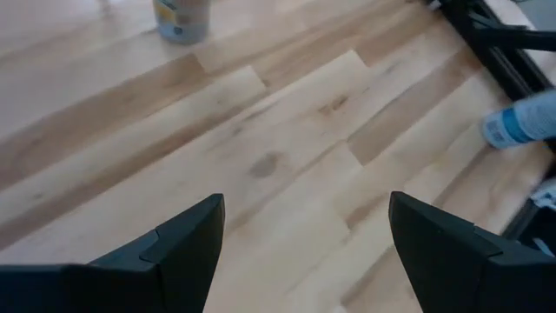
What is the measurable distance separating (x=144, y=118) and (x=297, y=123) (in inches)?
6.44

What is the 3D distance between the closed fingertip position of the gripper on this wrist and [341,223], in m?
0.219

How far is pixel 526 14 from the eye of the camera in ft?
1.810

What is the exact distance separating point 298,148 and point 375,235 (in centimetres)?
13.4

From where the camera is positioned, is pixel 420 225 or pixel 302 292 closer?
pixel 420 225

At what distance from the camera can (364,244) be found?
1.032 feet

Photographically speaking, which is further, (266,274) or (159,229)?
(266,274)

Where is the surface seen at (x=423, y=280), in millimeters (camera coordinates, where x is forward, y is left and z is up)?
(83, -43, -36)

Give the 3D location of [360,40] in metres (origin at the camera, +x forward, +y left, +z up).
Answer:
(0.394, -0.114, 0.166)

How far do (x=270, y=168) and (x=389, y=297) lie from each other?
19.3cm

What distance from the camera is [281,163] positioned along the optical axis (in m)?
0.311

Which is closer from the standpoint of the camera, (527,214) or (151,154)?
(151,154)

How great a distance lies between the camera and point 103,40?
0.289 metres

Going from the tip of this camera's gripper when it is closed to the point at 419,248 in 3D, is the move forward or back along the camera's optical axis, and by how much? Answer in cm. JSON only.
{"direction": "back", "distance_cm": 2.5}

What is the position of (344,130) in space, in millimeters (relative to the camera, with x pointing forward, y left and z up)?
(347, -79, 34)

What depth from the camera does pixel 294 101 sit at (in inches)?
13.25

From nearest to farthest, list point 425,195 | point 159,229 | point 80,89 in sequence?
point 159,229 < point 80,89 < point 425,195

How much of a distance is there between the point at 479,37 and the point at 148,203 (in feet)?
1.768

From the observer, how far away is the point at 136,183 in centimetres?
26.3

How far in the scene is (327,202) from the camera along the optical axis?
1.034 ft

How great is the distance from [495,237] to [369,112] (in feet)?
1.030

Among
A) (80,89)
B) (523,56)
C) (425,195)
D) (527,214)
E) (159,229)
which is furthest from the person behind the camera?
(523,56)

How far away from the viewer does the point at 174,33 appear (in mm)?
294

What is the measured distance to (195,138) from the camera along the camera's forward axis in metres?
0.290

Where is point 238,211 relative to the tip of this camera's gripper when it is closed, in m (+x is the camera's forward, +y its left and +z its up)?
(0.174, 0.052, -0.034)

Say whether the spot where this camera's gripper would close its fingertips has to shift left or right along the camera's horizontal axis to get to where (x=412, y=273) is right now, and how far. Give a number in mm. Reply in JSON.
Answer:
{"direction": "right", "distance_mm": 32}

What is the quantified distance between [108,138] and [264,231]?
0.176 m
